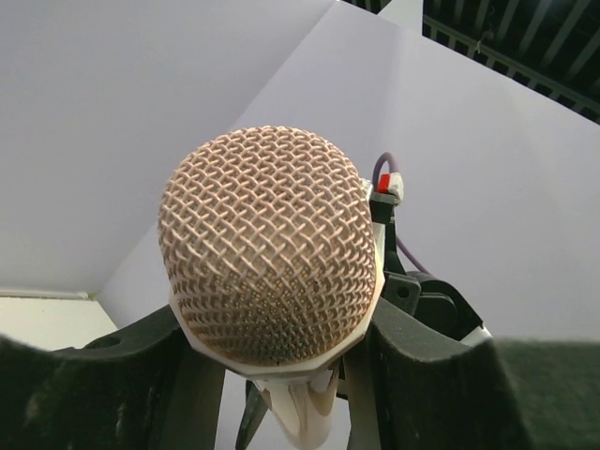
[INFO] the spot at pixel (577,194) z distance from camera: 0.651 m
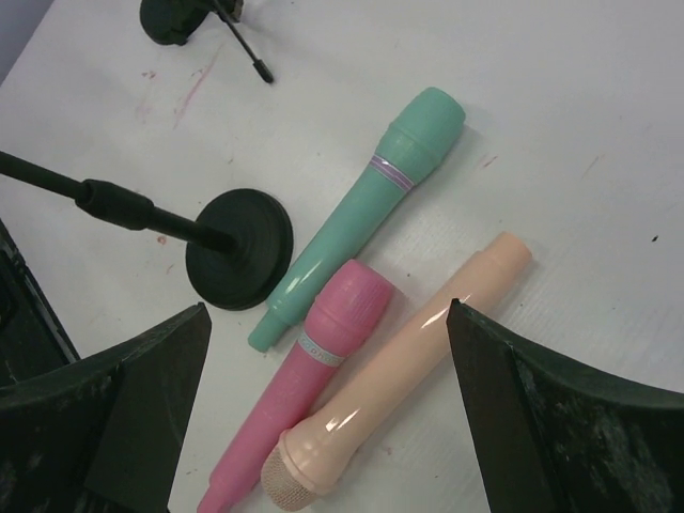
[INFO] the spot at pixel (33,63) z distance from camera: 0.616 m
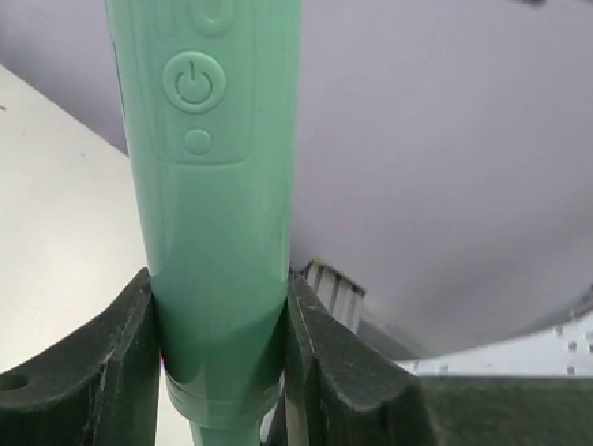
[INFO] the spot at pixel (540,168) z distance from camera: 0.628 m
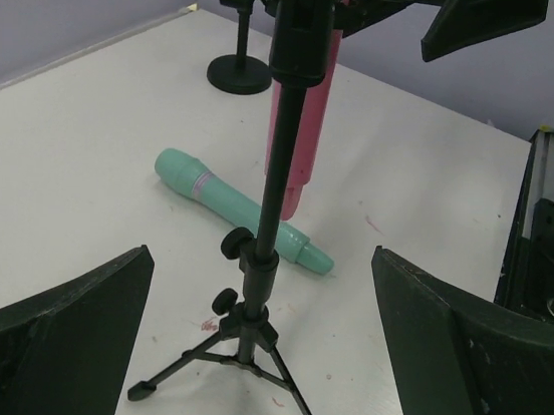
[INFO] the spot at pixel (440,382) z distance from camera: 0.089 m
